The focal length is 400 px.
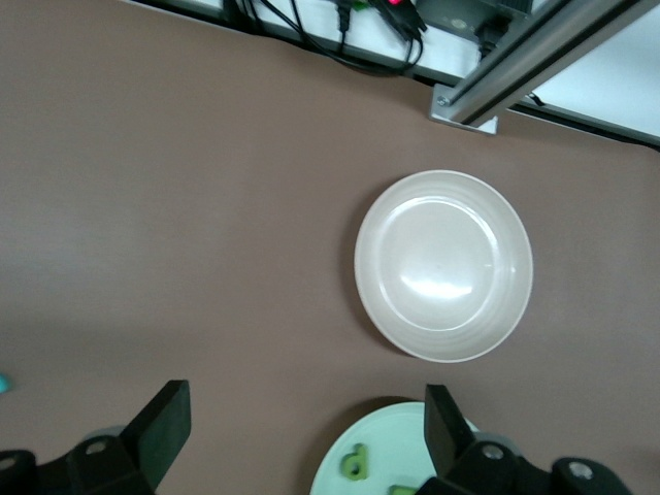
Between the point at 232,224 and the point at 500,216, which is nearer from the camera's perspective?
the point at 232,224

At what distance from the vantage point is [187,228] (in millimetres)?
373

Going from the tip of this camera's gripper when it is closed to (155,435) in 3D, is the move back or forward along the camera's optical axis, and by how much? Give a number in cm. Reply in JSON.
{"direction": "back", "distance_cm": 4.3}

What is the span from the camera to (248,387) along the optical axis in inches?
14.65

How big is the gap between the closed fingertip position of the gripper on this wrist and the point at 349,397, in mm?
244

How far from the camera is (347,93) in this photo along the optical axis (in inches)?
16.69

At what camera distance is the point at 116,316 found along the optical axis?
353 millimetres

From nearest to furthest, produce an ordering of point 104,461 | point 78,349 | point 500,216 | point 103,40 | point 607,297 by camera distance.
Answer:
point 104,461
point 78,349
point 103,40
point 500,216
point 607,297

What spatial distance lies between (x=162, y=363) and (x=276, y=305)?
114 mm

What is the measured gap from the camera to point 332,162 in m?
0.412

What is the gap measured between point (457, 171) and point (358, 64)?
6.32 inches

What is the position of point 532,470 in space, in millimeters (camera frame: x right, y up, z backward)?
(53, -58, -104)

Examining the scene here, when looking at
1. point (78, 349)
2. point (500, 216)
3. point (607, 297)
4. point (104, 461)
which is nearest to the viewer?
point (104, 461)

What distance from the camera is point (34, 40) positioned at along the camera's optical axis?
0.359 meters

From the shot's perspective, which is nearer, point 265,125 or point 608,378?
point 265,125

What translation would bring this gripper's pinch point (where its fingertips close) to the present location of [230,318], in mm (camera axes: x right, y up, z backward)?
(-86, 0, -210)

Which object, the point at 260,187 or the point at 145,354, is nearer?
the point at 145,354

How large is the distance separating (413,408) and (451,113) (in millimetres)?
322

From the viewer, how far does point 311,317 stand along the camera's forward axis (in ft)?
1.286

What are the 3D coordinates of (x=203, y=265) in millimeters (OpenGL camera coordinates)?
(-121, -13, -373)

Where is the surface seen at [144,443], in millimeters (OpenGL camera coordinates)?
(-55, -56, -115)

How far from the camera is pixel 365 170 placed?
0.420 meters

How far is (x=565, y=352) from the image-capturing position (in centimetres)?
46.3

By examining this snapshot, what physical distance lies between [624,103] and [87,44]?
0.640 m

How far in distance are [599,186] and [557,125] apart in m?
0.094

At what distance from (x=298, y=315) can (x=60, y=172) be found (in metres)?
0.250

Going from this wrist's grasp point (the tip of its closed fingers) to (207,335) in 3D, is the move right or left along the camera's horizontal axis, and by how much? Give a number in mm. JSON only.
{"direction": "left", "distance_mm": 106}
